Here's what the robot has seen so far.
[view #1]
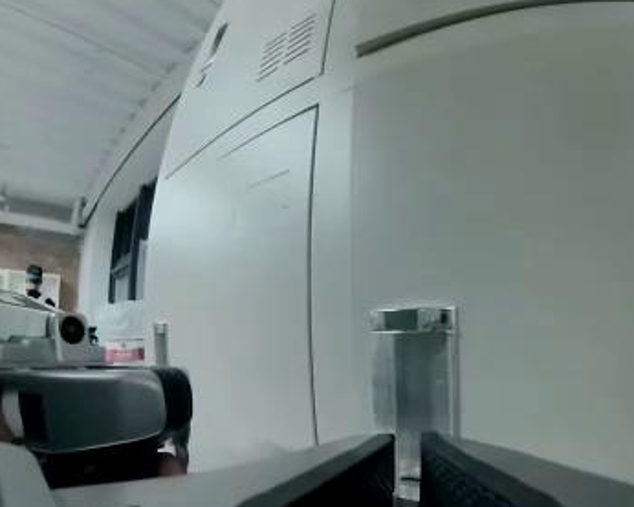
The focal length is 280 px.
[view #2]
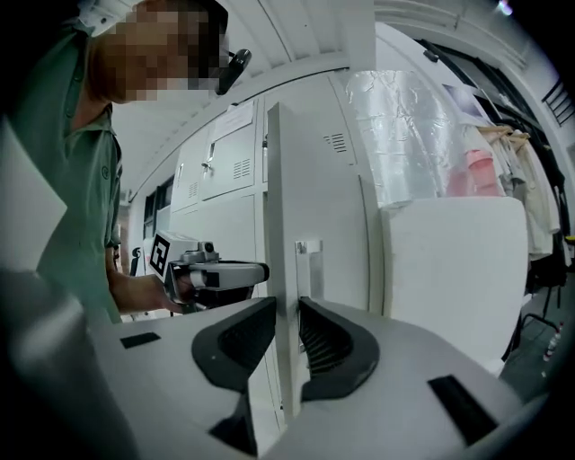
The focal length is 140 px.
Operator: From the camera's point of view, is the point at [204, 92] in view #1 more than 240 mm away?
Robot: Yes
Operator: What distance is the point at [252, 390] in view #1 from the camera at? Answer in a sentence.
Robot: It's roughly 185 mm from the lens.
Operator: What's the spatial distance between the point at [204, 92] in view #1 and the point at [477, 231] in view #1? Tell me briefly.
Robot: Straight line: 379 mm.
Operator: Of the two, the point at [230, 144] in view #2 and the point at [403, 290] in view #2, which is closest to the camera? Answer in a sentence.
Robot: The point at [403, 290] in view #2 is nearer.
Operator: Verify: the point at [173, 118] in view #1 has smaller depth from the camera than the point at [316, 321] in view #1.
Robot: No
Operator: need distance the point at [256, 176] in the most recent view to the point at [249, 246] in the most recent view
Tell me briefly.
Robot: ~208 mm
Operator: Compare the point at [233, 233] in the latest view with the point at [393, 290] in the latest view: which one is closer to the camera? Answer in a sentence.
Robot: Pretty sure it's the point at [393, 290] in the latest view.
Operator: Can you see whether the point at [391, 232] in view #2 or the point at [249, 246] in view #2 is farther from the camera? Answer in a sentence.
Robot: The more distant is the point at [249, 246] in view #2.
